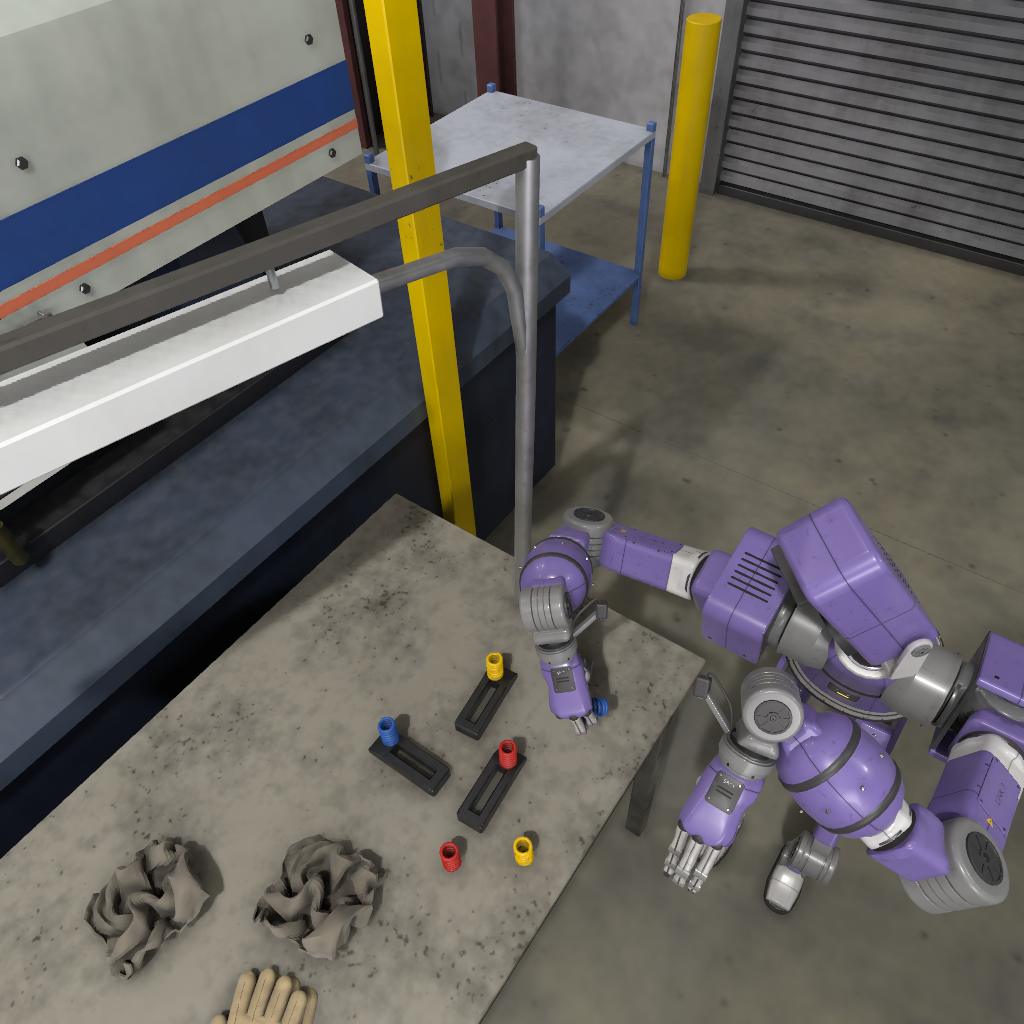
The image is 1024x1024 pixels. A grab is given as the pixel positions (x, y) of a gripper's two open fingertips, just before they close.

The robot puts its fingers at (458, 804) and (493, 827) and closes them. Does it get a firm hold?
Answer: No

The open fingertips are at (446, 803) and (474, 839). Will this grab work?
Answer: No

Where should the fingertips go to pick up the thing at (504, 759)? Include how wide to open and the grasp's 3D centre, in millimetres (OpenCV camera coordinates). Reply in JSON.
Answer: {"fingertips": [[476, 774], [508, 804]], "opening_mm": 80, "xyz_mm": [-34, 486, 1386]}

